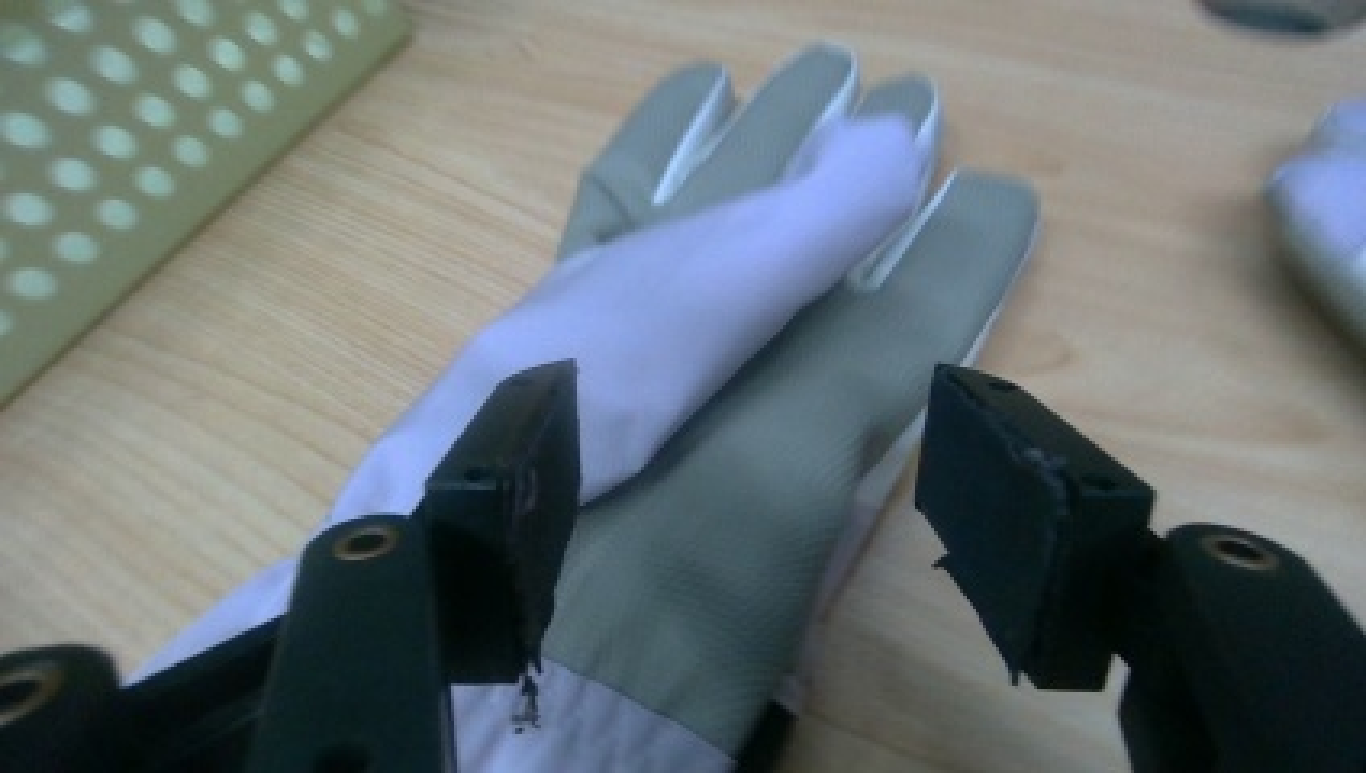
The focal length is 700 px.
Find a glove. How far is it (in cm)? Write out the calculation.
Position in the image: (742, 204)
Opposite edges: (511, 309), (846, 521)
Apparent span = sqrt((846 - 511)^2 + (521 - 309)^2) = 396 px
Actual span: about 8.4 cm
Distance from the camera = focal length * actual span / apparent span = 700 * 8.4 / 396 = 14.8 cm
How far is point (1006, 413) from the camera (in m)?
0.082
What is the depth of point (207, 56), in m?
0.217
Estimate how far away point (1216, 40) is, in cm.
22.1
